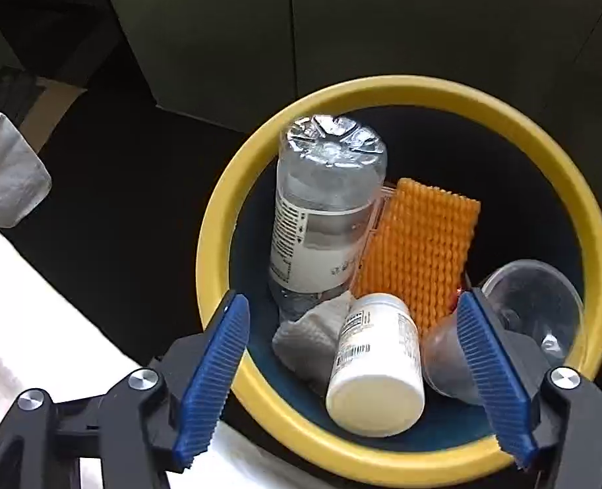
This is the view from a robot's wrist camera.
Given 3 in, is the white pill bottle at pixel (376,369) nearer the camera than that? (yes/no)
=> no
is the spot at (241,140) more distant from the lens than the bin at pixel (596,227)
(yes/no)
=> yes
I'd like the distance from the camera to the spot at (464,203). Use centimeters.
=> Along the camera's viewing axis, the spot at (464,203) is 22.7 cm out.
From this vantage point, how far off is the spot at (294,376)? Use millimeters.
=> Along the camera's viewing axis, the spot at (294,376) is 239 mm out.
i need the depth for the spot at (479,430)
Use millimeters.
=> Seen from the camera, the spot at (479,430) lies at a depth of 191 mm.
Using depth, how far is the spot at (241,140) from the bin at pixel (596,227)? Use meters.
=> The distance from the spot at (241,140) to the bin at pixel (596,227) is 0.854 m.
